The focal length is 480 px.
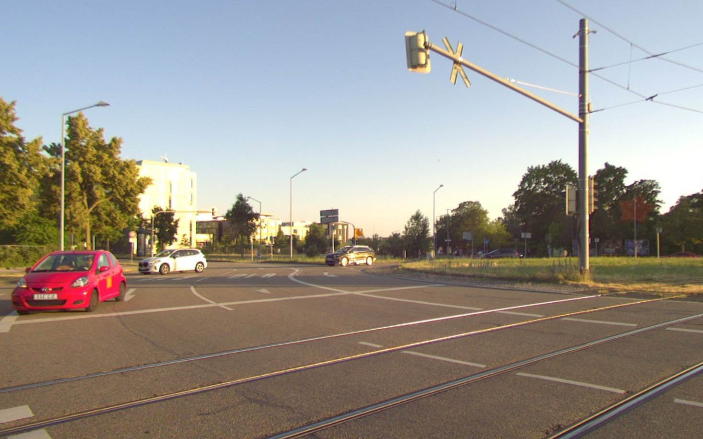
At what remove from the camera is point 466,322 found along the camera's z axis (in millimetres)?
8920

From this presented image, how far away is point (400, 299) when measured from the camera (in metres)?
12.8

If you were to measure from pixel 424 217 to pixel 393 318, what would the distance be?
6733cm

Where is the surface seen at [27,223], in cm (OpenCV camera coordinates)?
(-2964, 45, 4455)

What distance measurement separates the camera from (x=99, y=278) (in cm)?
1203

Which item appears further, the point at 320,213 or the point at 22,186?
the point at 320,213

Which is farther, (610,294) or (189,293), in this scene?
(189,293)

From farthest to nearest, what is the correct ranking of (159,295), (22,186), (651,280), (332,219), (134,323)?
1. (332,219)
2. (22,186)
3. (651,280)
4. (159,295)
5. (134,323)

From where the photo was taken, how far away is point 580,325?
8.31m

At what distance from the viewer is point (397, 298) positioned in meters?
12.8

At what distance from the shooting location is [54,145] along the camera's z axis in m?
33.6

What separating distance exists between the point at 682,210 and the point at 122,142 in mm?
67409

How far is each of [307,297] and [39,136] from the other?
19.1 metres

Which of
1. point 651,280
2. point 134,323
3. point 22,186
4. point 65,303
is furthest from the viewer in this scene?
point 22,186

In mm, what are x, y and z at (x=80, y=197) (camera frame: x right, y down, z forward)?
(-18218, -1428, 32698)

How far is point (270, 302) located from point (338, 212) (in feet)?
103

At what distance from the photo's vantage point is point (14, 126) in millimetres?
24681

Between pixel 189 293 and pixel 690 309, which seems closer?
pixel 690 309

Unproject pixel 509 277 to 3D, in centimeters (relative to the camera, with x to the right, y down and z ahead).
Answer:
(579, 206, 1732)

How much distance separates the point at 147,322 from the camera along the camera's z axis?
31.5ft

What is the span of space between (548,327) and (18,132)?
1059 inches

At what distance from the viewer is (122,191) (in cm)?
3475

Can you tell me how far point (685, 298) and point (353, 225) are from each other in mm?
57601
